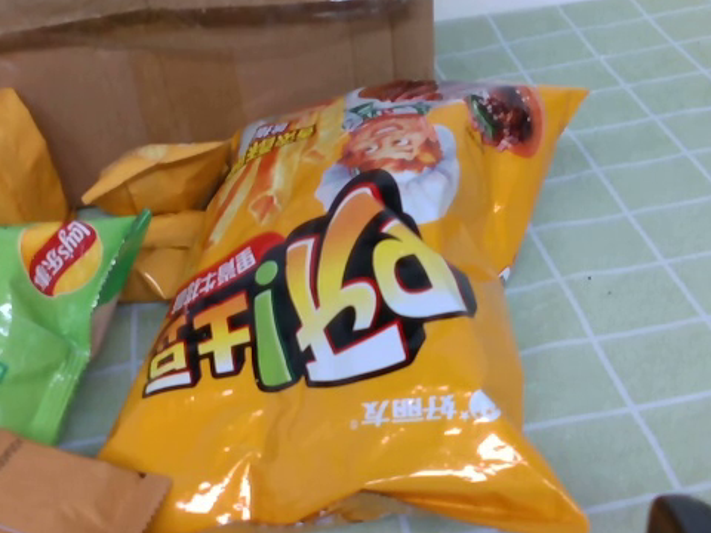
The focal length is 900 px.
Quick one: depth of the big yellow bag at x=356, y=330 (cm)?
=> I'd say 29 centimeters.
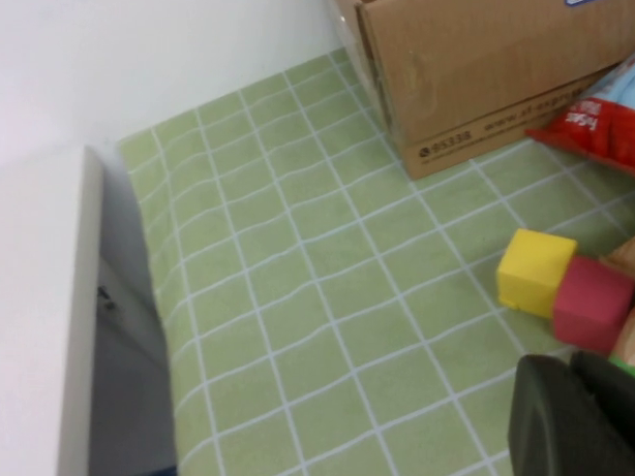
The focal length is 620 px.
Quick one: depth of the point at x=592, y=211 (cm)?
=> I'd say 42 centimeters.
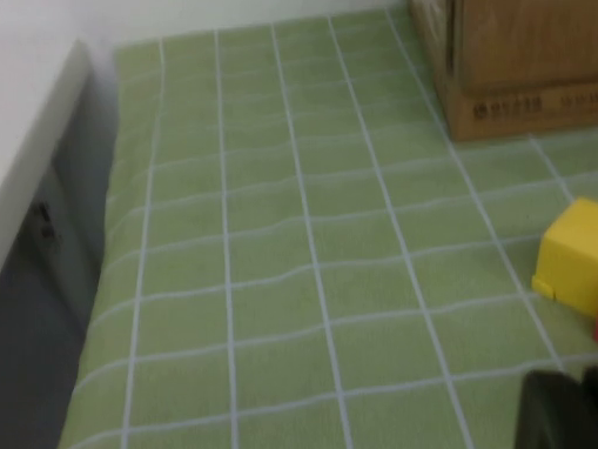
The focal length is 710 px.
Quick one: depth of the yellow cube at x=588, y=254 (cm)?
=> I'd say 32 centimeters.
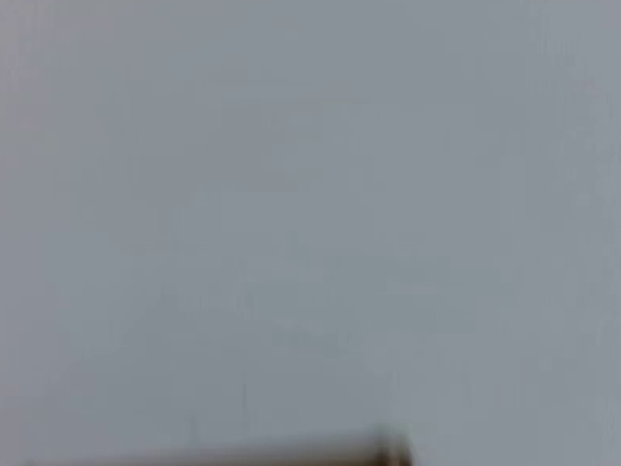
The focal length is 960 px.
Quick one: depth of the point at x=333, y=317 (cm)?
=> I'd say 61 centimeters.
